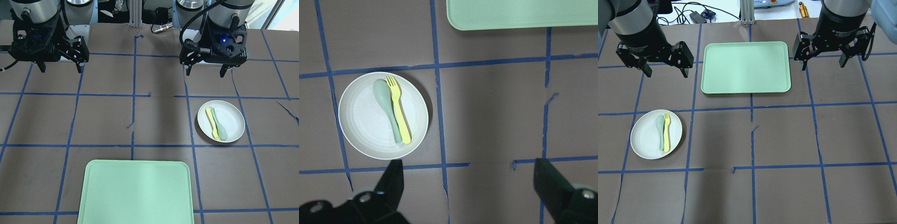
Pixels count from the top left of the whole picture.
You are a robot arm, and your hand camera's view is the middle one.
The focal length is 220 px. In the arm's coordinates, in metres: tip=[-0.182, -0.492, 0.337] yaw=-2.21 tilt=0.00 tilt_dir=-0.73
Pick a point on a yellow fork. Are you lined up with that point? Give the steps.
Yellow fork: pixel (399, 112)
Where the gripper would land: (460, 98)
Gap right in the picture ≈ -0.138 m
Gap up in the picture ≈ -0.030 m
Picture right, in the arm's axes = (cos(yaw), sin(yaw)) = (cos(-2.21), sin(-2.21)) = (-0.597, -0.803)
Picture up, in the arm's axes = (-sin(yaw), cos(yaw)) = (0.803, -0.597)
Move = gap right × picture right + gap up × picture up = -0.138 × (-0.597, -0.803) + (-0.030) × (0.803, -0.597) = (0.058, 0.129) m
Goal = tip + move = (-0.182, -0.492) + (0.058, 0.129) = (-0.124, -0.363) m
Length of the move = √(0.058² + 0.129²) = 0.141 m
Lined up (within 0.02 m)? 0.141 ≥ 0.02, so no
